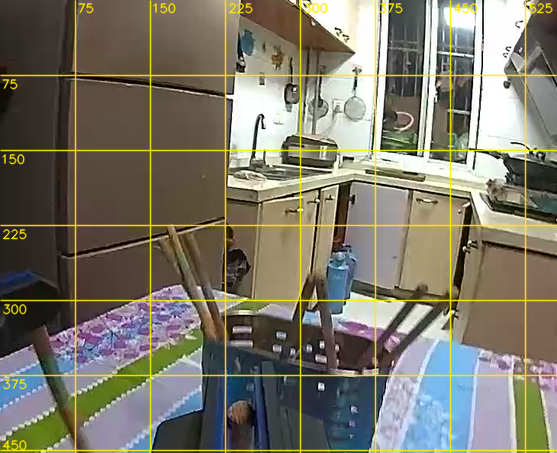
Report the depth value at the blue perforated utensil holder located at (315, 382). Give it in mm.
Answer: That's 322 mm.
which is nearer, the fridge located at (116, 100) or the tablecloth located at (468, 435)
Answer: That's the tablecloth.
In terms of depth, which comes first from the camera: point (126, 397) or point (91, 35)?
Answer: Point (126, 397) is the nearer one.
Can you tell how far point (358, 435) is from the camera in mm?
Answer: It's 335 mm away.
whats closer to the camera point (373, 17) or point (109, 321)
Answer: Should be point (109, 321).
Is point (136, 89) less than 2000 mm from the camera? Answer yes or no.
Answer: Yes
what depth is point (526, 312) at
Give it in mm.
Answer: 1418 mm, roughly.
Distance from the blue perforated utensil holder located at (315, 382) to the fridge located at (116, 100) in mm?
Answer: Around 772 mm, point to point.
